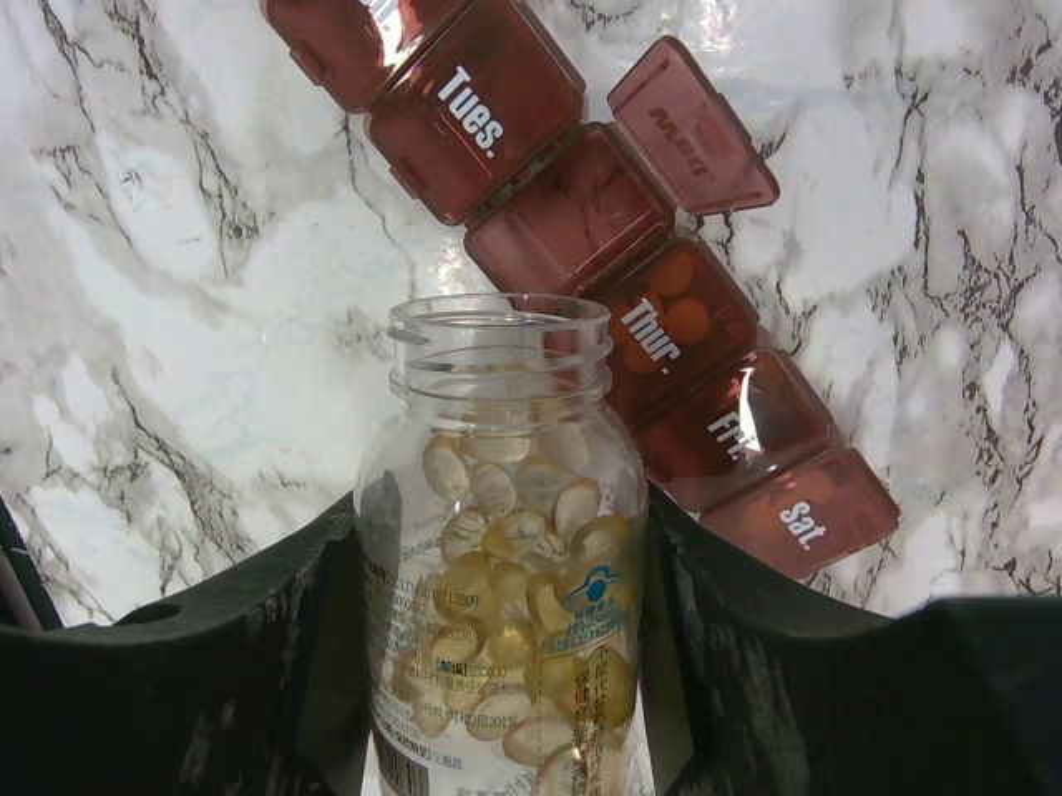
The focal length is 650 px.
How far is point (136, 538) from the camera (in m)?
0.217
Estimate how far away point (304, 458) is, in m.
0.193
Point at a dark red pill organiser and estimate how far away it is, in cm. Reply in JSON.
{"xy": [467, 92], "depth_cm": 12.4}
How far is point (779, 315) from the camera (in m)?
0.155
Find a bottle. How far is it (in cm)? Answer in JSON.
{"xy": [500, 493], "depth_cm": 9.6}
